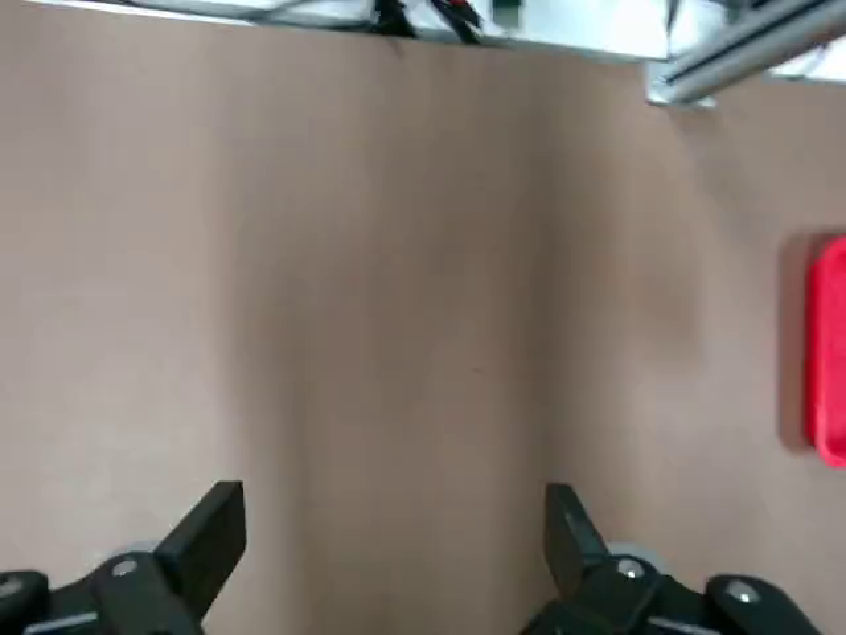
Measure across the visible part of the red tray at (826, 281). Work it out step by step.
True size ~ 24.9 cm
Opposite edges: (826, 246), (826, 461)
Size in pixels = 461 - 246 = 215 px
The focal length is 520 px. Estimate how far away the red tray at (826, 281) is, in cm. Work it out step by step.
Distance = focal length * true size / size in pixels = 520 * 24.9 / 215 = 60.2 cm
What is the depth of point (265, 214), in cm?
42.5
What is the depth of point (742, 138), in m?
0.562
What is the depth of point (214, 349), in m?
0.420
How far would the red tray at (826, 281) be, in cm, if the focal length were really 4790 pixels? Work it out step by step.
Distance = focal length * true size / size in pixels = 4790 * 24.9 / 215 = 554.7 cm
